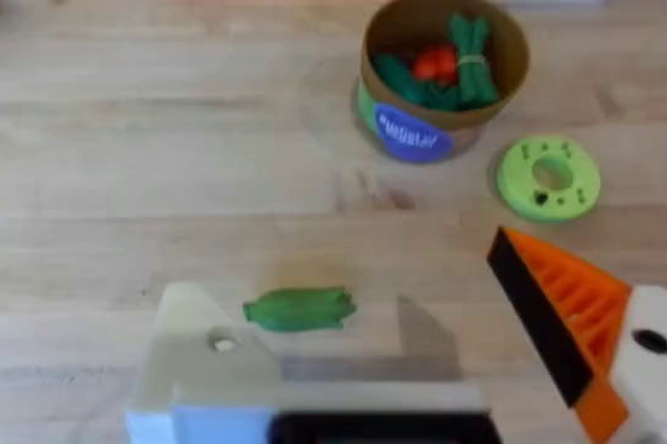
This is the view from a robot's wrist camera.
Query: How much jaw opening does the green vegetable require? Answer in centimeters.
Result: 3.5 cm
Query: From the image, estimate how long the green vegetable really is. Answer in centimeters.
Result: 9.3 cm
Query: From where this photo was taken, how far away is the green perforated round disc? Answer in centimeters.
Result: 43.1 cm
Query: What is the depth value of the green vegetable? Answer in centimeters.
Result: 36.5 cm
